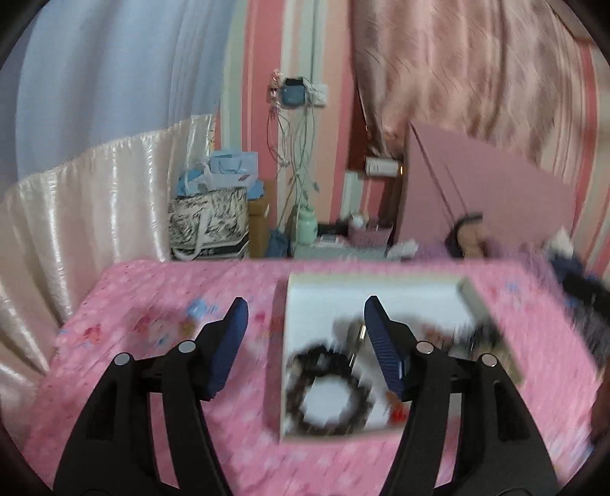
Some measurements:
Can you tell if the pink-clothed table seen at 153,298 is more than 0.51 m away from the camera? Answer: No
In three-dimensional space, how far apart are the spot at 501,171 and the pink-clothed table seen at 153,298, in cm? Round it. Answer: 148 cm
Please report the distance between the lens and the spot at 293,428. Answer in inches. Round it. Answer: 7 in
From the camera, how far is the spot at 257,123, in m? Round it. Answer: 0.85 m
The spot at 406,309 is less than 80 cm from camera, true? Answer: Yes
